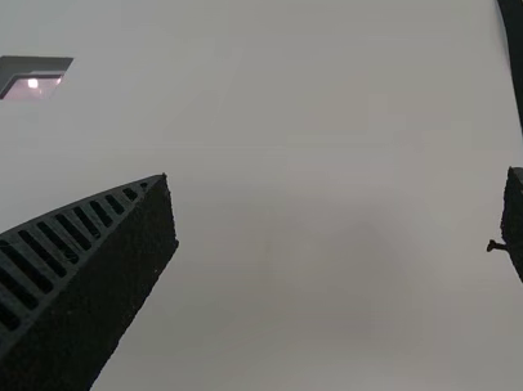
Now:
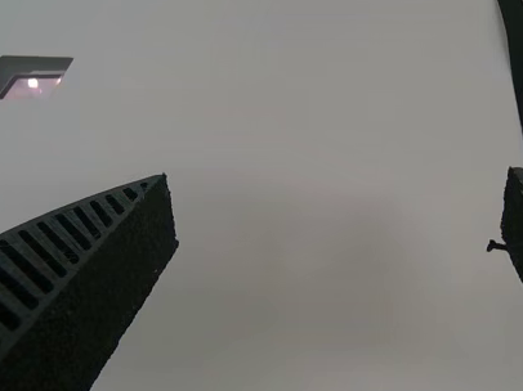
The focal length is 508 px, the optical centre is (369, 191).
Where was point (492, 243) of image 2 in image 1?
[492, 243]
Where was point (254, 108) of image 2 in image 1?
[254, 109]
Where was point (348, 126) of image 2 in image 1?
[348, 127]
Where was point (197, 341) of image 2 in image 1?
[198, 342]
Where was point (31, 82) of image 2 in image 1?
[31, 83]
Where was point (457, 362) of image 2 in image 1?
[458, 362]
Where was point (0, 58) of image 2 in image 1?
[0, 58]
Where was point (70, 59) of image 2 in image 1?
[70, 59]
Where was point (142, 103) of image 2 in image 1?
[142, 103]
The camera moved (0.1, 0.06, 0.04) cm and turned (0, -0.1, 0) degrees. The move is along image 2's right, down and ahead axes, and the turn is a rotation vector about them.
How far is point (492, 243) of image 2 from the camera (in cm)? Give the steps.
Same point in image 1: (492, 243)
Lens distortion: small
With the camera's turn undone = (492, 243) rotated by (0, 0.1, 0) degrees = (493, 243)
Disparity in x = 493 - 492 = 1 px, too small to triangulate
Depth ≈ 30.7 cm
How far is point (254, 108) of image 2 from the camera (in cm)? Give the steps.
Same point in image 1: (254, 109)
Lens distortion: small
With the camera's turn undone = (254, 109) rotated by (0, 0.1, 0) degrees = (255, 109)
Disparity in x = 255 - 254 = 1 px, too small to triangulate
Depth ≈ 38.1 cm
